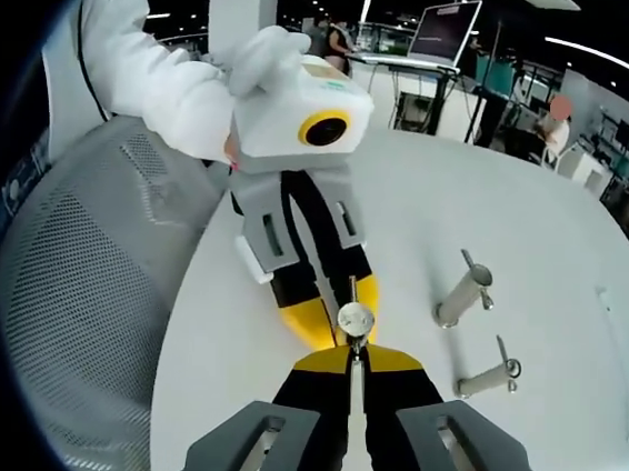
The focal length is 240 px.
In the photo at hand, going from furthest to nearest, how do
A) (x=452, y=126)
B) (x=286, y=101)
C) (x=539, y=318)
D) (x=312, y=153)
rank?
(x=452, y=126) → (x=539, y=318) → (x=312, y=153) → (x=286, y=101)

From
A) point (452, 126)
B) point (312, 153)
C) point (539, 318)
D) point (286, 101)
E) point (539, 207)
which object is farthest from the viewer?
point (452, 126)

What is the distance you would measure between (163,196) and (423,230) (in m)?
0.30

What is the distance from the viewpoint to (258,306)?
0.19 metres

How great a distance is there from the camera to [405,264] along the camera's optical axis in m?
0.21

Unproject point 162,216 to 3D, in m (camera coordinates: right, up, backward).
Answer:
(-0.172, 0.023, -0.225)

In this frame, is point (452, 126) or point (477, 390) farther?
point (452, 126)

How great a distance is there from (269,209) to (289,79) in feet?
0.24

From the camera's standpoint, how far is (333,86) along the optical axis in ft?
0.32

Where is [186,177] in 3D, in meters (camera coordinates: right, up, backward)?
(-0.160, 0.071, -0.254)

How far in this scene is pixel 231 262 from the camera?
8.65 inches

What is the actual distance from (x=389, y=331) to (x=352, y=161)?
0.27 metres

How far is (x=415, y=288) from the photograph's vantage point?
195mm

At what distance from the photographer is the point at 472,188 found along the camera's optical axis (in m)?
0.32

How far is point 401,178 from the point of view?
1.065ft

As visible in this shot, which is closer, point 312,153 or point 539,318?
point 312,153

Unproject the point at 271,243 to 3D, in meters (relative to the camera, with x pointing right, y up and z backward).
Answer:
(-0.024, -0.005, -0.133)

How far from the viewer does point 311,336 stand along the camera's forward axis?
0.406 feet

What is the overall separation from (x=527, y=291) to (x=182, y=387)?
1.149 ft

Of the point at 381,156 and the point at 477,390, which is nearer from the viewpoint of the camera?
the point at 477,390

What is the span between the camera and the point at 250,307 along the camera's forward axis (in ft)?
0.61

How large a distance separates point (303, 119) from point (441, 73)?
59.1 cm

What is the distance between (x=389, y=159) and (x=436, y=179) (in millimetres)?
85
